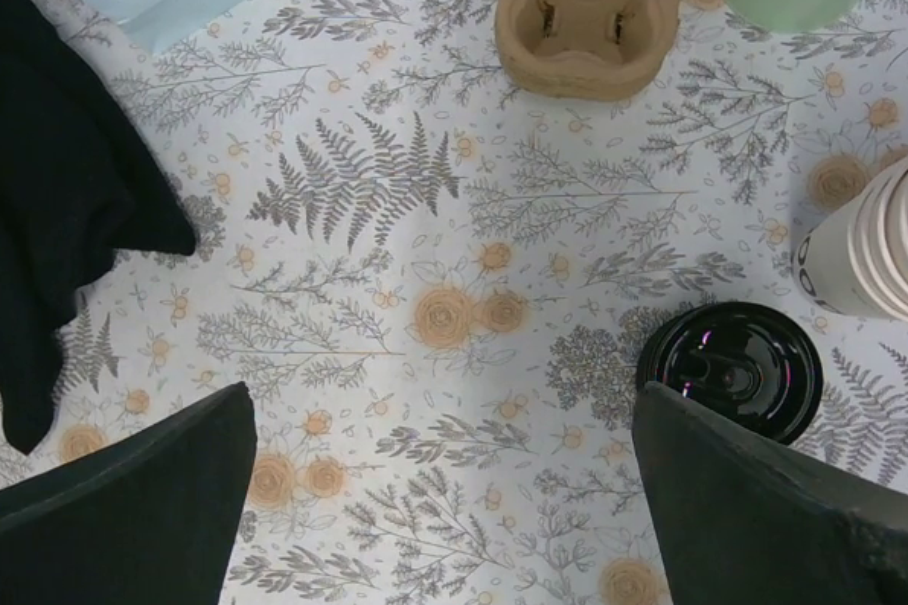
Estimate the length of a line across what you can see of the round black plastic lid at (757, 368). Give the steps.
Physical span ≈ 9.2 cm
Endpoints: (659, 329), (820, 393)
Apparent span = √((820 - 659)² + (393 - 329)²) = 173 px
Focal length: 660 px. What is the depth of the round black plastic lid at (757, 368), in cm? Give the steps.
Distance = focal length × physical span / apparent span = 660 × 9.2 / 173 = 35.1 cm
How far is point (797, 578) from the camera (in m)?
0.080
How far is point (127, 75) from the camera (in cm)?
50.6
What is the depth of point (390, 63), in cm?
48.1
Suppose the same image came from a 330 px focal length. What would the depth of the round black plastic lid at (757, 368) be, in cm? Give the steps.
Distance = focal length × physical span / apparent span = 330 × 9.2 / 173 = 17.5 cm
